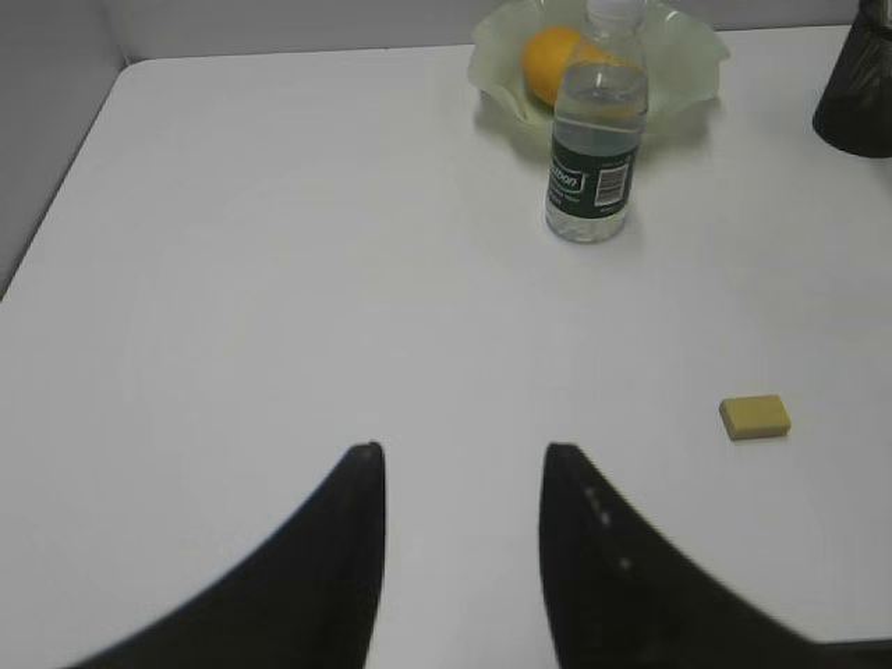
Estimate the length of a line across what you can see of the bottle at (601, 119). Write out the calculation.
Real span ~ 5.6 cm
Edge pixels: (555, 111), (643, 127)
Span in the image = sqrt((643 - 555)**2 + (127 - 111)**2) = 89 px
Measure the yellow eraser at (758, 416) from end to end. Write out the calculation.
Real span ~ 3.4 cm
Edge pixels: (724, 419), (787, 414)
Span in the image = sqrt((787 - 724)**2 + (419 - 414)**2) = 63 px
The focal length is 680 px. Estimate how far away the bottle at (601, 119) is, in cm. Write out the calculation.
Distance from the camera = focal length * real span / span in the image = 680 * 5.6 / 89 = 42.8 cm
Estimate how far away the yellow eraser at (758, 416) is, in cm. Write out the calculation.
Distance from the camera = focal length * real span / span in the image = 680 * 3.4 / 63 = 36.7 cm
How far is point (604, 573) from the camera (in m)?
0.079
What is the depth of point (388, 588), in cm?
34.0
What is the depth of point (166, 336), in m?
0.449
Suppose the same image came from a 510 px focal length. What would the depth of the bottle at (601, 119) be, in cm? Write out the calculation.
Distance from the camera = focal length * real span / span in the image = 510 * 5.6 / 89 = 32.1 cm
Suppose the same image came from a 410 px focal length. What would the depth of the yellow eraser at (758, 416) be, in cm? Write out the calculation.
Distance from the camera = focal length * real span / span in the image = 410 * 3.4 / 63 = 22.1 cm
